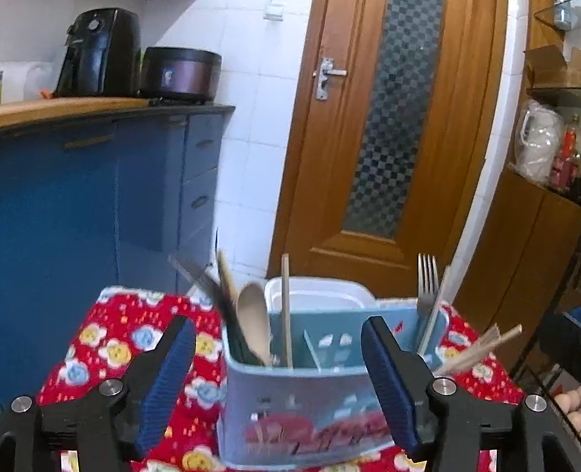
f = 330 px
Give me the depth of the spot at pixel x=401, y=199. About 1.38 m.
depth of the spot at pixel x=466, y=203 About 1.34 m.
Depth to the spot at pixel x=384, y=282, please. About 1.52 m.
